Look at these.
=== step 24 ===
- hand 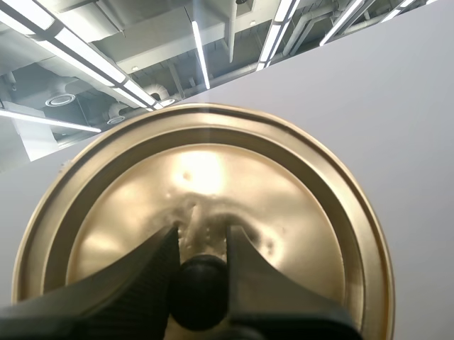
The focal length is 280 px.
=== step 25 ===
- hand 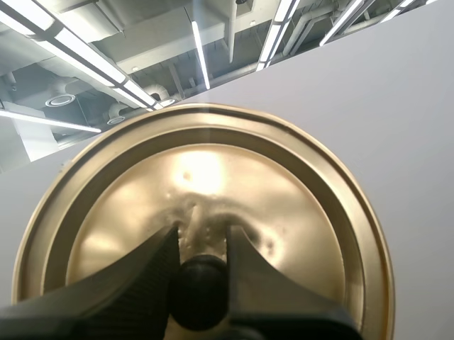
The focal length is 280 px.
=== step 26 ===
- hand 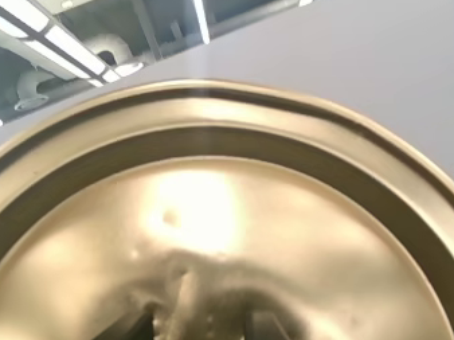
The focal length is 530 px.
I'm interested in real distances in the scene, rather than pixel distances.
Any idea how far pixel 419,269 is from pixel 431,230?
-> 11 millimeters
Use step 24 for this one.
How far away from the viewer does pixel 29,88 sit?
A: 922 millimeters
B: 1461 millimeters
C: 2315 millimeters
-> C
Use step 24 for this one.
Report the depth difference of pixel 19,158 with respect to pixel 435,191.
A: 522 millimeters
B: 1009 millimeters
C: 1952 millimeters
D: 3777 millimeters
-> C
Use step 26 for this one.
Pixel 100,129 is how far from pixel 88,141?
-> 5 millimeters
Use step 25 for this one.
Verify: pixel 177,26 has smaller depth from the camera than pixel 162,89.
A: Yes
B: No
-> A
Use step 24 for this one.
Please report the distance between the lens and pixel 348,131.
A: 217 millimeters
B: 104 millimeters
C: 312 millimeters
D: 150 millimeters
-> C
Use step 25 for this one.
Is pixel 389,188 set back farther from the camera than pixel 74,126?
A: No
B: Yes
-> A
